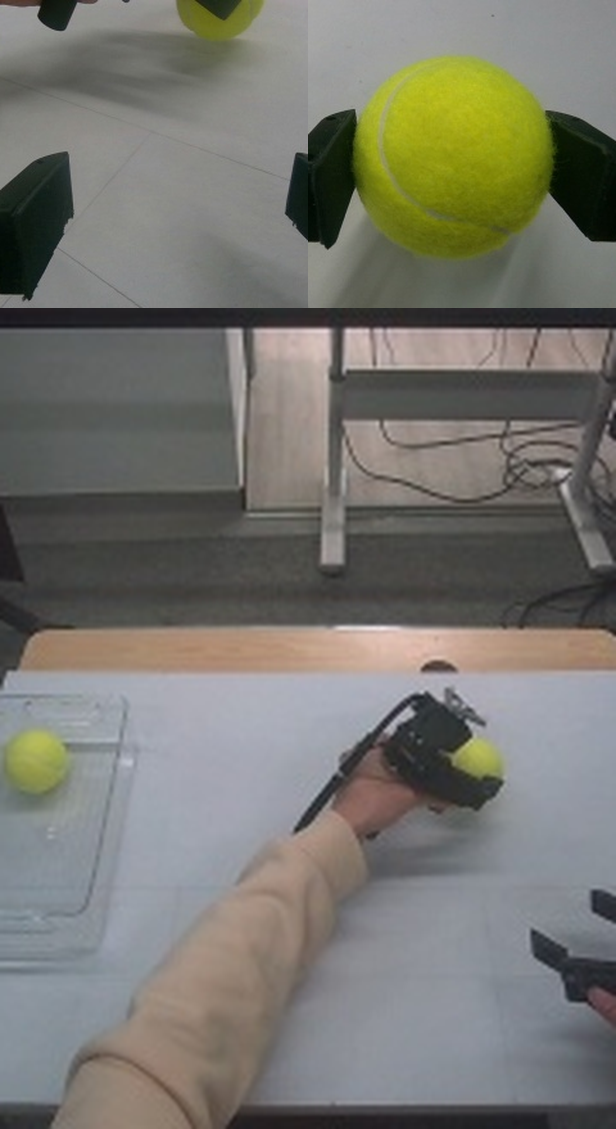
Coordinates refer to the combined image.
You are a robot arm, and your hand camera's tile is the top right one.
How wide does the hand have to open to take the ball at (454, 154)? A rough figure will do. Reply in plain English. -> The ball at (454, 154) measures 3 inches across.
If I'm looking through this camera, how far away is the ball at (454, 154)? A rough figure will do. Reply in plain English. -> The z-distance from the camera to the ball at (454, 154) is 3 inches.
